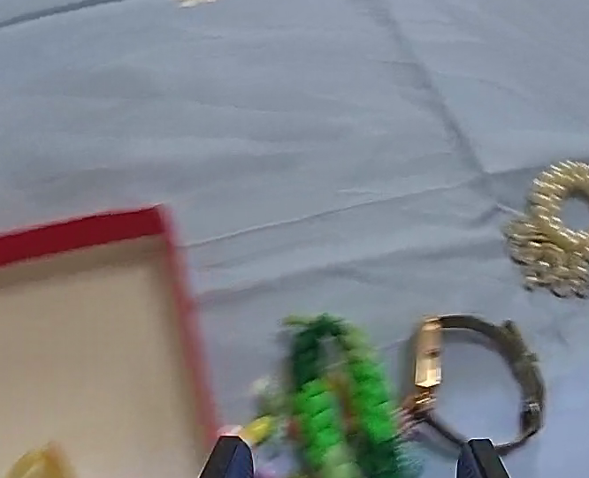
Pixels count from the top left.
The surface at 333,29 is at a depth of 0.336 metres.
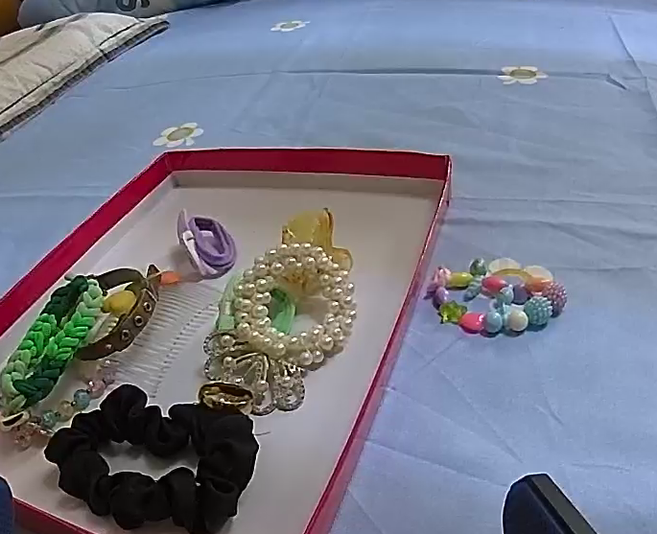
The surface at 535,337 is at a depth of 0.261 metres.
